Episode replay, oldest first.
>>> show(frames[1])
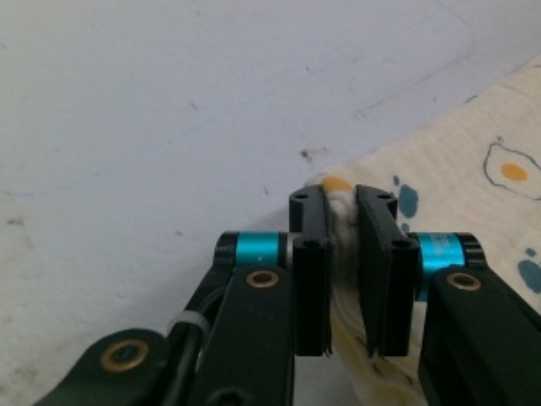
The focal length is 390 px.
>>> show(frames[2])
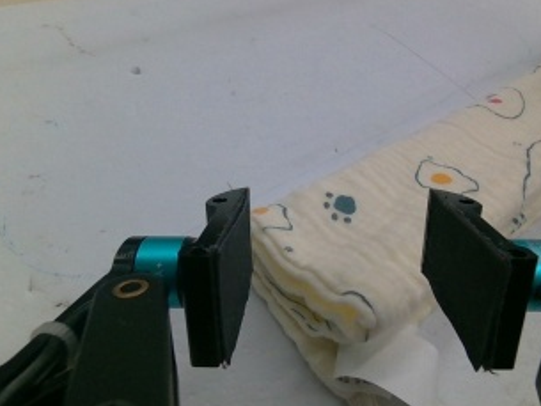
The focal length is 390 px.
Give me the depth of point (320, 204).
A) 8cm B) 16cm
B

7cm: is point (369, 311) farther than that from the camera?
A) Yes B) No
A

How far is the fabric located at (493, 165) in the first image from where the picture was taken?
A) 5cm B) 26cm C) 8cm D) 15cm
D

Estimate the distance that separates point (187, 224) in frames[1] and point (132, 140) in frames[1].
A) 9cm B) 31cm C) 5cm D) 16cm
C

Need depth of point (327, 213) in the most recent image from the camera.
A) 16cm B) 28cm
A

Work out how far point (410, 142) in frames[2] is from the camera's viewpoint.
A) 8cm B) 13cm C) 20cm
C

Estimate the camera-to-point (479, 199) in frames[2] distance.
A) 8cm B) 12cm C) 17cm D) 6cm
C

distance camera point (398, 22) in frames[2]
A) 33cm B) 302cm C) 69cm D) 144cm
A

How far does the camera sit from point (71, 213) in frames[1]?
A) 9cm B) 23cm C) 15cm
C

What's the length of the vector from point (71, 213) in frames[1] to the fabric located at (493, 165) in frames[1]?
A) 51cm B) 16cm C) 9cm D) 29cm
B

